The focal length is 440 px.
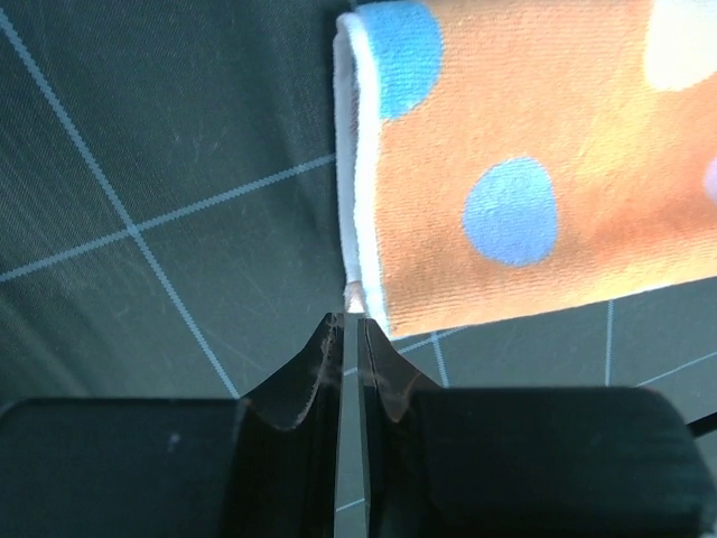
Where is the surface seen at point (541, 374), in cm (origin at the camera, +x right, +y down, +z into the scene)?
(11.1, 6.3, 26.6)

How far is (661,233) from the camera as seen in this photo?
0.189 meters

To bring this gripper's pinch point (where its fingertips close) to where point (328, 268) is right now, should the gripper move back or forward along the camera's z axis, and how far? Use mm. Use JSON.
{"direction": "forward", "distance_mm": 47}

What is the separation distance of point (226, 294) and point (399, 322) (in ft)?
0.255

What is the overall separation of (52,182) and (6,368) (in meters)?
0.087

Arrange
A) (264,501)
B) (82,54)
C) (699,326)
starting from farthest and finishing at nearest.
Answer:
(699,326)
(82,54)
(264,501)

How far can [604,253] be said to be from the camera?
0.180 metres

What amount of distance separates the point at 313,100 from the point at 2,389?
17.8 cm

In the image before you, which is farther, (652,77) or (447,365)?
(447,365)

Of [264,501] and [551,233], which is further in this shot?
[551,233]

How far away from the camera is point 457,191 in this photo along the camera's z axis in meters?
0.162

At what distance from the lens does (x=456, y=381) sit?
25.0 cm

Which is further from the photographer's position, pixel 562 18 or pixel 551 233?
pixel 551 233

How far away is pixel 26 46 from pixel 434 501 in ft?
0.562

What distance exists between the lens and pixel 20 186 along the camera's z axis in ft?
0.496

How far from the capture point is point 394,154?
0.147 meters

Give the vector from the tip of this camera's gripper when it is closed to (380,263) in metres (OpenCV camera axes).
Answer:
(0.011, -0.021, 0.010)

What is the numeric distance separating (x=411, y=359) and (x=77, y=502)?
0.697ft

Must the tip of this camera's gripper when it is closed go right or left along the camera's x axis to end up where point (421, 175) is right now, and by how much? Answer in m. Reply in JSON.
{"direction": "right", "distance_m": 0.025}

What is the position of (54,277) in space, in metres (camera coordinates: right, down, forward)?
(-0.118, 0.002, 0.169)

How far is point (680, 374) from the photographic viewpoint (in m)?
0.302

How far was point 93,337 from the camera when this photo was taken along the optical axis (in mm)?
185

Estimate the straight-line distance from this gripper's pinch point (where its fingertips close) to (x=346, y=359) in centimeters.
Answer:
7.9

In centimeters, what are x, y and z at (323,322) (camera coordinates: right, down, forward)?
(-1.1, 1.6, 13.8)

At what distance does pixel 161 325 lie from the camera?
189 mm

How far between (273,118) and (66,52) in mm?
67

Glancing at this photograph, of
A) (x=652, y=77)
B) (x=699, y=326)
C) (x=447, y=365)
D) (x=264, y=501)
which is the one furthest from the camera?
(x=699, y=326)
